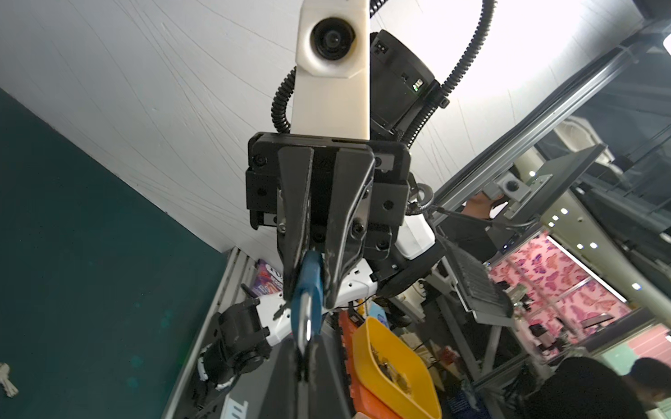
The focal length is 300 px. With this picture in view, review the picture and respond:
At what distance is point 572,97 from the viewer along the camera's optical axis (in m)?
0.659

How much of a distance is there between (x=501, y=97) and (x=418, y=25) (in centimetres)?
23.0

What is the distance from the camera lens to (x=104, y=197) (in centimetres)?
56.6

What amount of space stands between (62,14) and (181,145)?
33.2cm

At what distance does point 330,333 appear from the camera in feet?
2.848

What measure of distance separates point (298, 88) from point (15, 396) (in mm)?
462

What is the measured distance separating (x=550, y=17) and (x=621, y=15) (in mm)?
129

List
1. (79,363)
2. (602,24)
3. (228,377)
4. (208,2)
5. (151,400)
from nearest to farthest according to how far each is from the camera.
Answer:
1. (79,363)
2. (151,400)
3. (228,377)
4. (208,2)
5. (602,24)

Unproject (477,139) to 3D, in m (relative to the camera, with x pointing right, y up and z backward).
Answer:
(0.309, 0.148, -0.708)

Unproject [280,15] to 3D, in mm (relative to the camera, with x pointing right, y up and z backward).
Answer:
(-111, 360, -564)

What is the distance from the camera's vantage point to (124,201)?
1.960 feet

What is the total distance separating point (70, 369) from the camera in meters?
0.374

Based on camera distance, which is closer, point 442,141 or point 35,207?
point 35,207

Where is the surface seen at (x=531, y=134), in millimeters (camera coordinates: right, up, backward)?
(411, 152, -692)

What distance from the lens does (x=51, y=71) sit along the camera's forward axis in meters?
0.570

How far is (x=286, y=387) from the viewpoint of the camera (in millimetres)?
78

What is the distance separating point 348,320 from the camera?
0.882 meters

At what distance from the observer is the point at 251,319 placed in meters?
0.471

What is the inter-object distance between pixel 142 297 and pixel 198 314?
0.110 m

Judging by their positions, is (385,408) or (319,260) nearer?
(319,260)

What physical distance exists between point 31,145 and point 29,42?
0.231 metres

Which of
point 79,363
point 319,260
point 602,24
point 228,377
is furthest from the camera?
point 602,24

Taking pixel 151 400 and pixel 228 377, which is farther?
pixel 228 377
